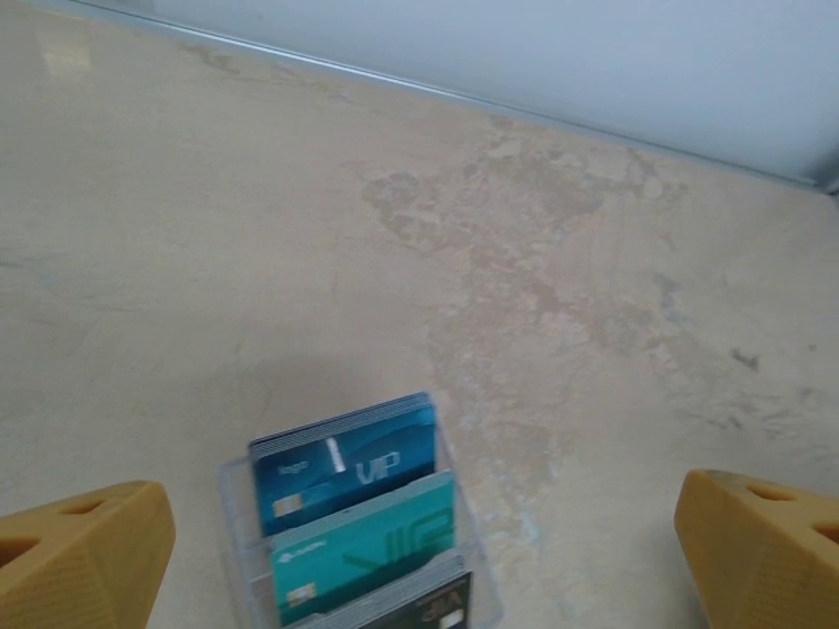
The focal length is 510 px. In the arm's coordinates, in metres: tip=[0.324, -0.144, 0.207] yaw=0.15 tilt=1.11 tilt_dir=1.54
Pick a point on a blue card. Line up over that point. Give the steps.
Blue card: pixel (348, 465)
Going straight down, the gripper lands at: (295, 593)
Offset right in the picture ≈ 0.015 m
Offset up in the picture ≈ 0.049 m
Picture right, in the arm's axes = (cos(yaw), sin(yaw)) = (cos(0.15), sin(0.15)) = (0.989, 0.149)
Picture up, in the arm's axes = (-sin(yaw), cos(yaw)) = (-0.149, 0.989)
Move = offset right · picture right + offset up · picture up = 0.015 · (0.989, 0.149) + 0.049 · (-0.149, 0.989) = (0.008, 0.051) m
Goal = tip + move = (0.324, -0.144) + (0.008, 0.051) = (0.332, -0.093) m
Distance to move = √(0.008² + 0.051²) = 0.052 m
Lined up before moving (within 0.02 m)? 0.052 ≥ 0.02, so no
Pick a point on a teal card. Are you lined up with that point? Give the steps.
Teal card: pixel (367, 551)
Going straight down, the gripper lands at: (295, 593)
Offset right in the picture ≈ 0.029 m
Offset up in the picture ≈ 0.017 m
Picture right, in the arm's axes = (cos(yaw), sin(yaw)) = (cos(0.15), sin(0.15)) = (0.989, 0.149)
Picture up, in the arm's axes = (-sin(yaw), cos(yaw)) = (-0.149, 0.989)
Move = offset right · picture right + offset up · picture up = 0.029 · (0.989, 0.149) + 0.017 · (-0.149, 0.989) = (0.026, 0.021) m
Goal = tip + move = (0.324, -0.144) + (0.026, 0.021) = (0.350, -0.123) m
Distance to move = √(0.026² + 0.021²) = 0.033 m
Lined up (within 0.02 m)? 0.033 ≥ 0.02, so no
